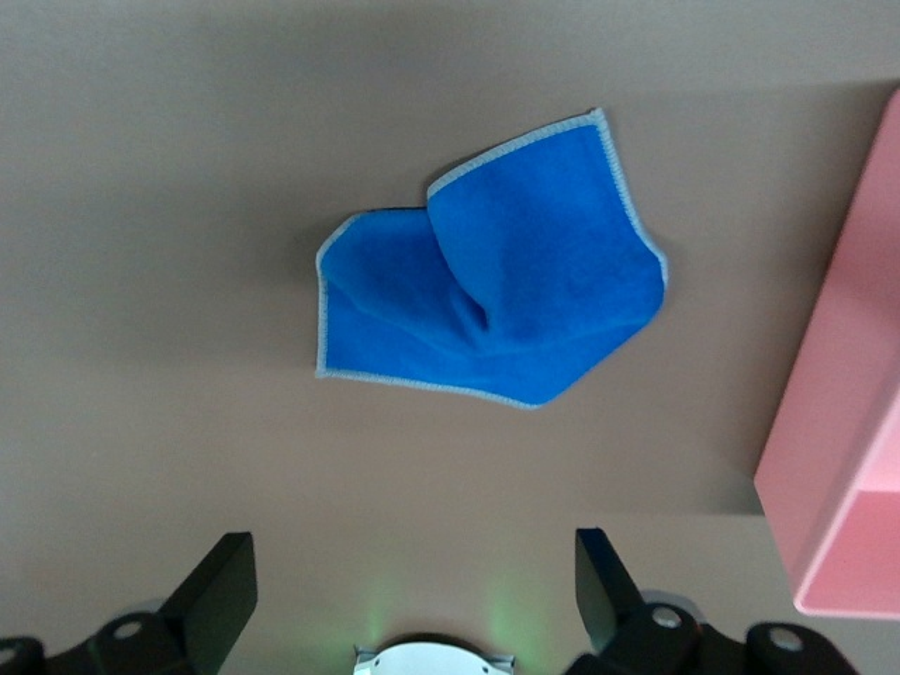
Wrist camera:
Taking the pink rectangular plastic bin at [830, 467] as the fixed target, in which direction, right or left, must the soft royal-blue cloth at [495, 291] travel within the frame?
right
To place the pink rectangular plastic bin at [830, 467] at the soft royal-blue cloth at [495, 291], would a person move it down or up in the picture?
up
